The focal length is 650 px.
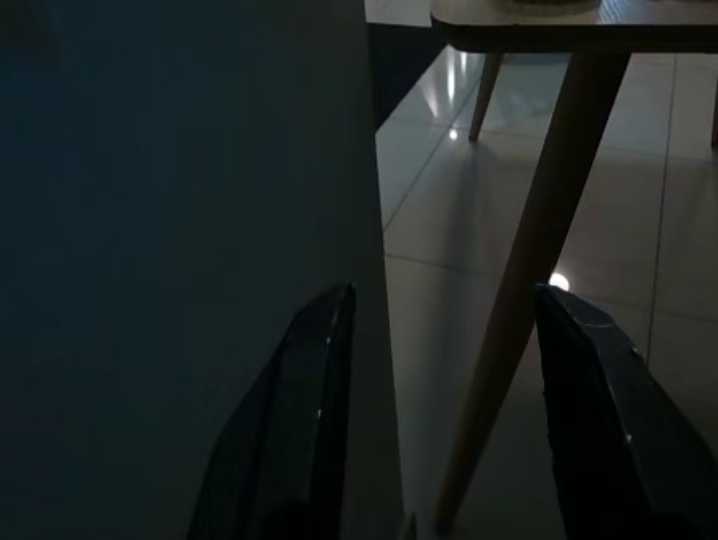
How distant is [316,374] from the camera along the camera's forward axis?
0.280 ft

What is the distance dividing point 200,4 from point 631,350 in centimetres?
24.6

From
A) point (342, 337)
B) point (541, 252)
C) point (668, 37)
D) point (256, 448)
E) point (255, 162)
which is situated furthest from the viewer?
point (541, 252)

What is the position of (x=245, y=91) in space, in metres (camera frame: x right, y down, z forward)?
(-0.056, -0.089, 0.317)

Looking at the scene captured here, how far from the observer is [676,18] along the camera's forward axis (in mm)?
431

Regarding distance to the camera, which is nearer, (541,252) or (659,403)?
(659,403)

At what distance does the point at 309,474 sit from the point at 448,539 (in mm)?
876

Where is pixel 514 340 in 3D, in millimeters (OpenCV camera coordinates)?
(160, 73, 656)

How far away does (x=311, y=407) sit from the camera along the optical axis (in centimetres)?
8.1

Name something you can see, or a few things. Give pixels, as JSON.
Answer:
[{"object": "table leg", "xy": [525, 310]}]

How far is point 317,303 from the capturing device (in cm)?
10.6

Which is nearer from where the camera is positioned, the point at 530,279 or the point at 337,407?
the point at 337,407

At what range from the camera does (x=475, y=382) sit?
72.4 cm

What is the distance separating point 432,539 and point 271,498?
877 millimetres

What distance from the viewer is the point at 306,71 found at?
374 millimetres

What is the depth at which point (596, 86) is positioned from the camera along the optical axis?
48.7 centimetres

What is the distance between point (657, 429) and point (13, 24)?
0.207m

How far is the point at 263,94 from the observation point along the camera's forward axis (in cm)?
33.4
